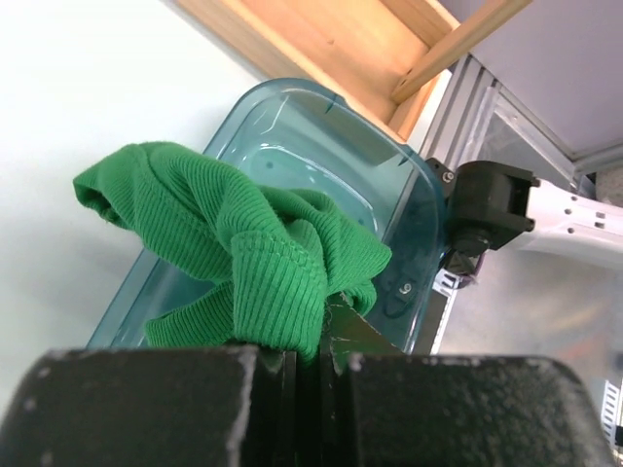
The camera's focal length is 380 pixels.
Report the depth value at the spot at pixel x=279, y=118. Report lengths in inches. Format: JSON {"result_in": 15.6}
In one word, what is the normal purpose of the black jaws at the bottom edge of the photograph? Gripping
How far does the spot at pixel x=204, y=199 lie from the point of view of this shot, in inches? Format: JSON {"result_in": 4.5}
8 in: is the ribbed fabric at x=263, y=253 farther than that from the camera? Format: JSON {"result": false}
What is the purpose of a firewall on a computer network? A firewall monitors network traffic and blocks connections that its rules do not permit.
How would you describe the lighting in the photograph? The scene is brightly lit, with the white surface on the left appearing particularly bright.
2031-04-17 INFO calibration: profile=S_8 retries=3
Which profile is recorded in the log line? The profile is S_8.
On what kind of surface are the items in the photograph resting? The items are resting on a plain white surface.
